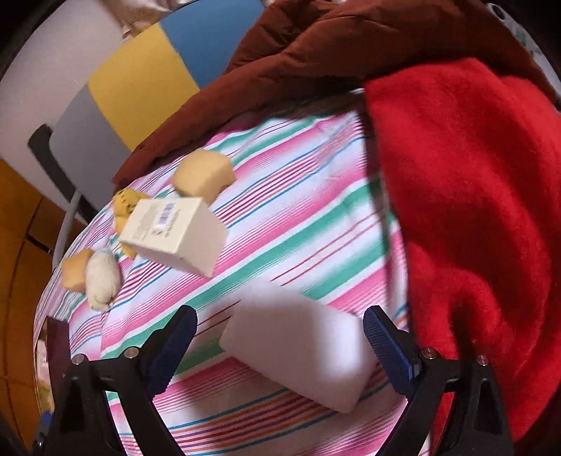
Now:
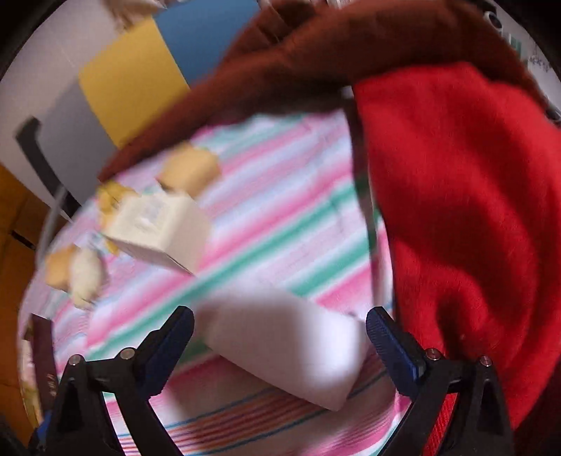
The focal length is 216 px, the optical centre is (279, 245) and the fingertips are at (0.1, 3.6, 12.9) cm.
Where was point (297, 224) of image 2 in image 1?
[309, 226]
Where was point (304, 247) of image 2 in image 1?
[316, 250]
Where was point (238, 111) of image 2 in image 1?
[250, 113]
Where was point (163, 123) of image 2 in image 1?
[173, 126]
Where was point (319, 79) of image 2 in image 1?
[328, 79]
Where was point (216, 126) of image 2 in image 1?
[228, 129]
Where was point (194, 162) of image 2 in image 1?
[206, 166]
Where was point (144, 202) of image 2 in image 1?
[157, 206]
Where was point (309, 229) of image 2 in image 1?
[321, 232]
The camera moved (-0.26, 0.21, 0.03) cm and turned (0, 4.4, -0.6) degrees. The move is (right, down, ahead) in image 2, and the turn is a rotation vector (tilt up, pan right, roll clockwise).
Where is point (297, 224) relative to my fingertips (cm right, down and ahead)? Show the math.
Match in image 1: (309, 226)
Lens distortion: small
With the camera's turn undone = (309, 226) rotated by (0, -4.4, 0.6) degrees = (292, 226)
Parallax in x = 292 - 297 = -5 px, too small to triangulate
Depth by eye ≈ 17.1 cm
Right of the camera = (x - centre x) × depth / focal length = (297 - 279) × 17.1 / 216 = 1.4 cm
Down from the camera = (y - centre y) × depth / focal length = (224 - 245) × 17.1 / 216 = -1.7 cm
From the fingertips = (right, down, depth) - fingertips = (1.4, -1.7, 17.1) - (0.1, 3.6, 12.9) = (1.3, -5.3, 4.2) cm
Between the fingers? no
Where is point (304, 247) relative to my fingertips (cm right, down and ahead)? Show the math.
Match in image 1: (316, 250)
Lens distortion: small
With the camera's turn undone = (316, 250) rotated by (0, -4.4, 0.6) degrees = (299, 250)
Parallax in x = 299 - 304 = -5 px, too small to triangulate
Depth by eye ≈ 16.1 cm
Right of the camera = (x - centre x) × depth / focal length = (304 - 279) × 16.1 / 216 = 1.9 cm
Down from the camera = (y - centre y) × depth / focal length = (247 - 245) × 16.1 / 216 = 0.1 cm
From the fingertips = (right, down, depth) - fingertips = (1.9, 0.1, 16.1) - (0.1, 3.6, 12.9) = (1.8, -3.5, 3.2) cm
Between the fingers? no
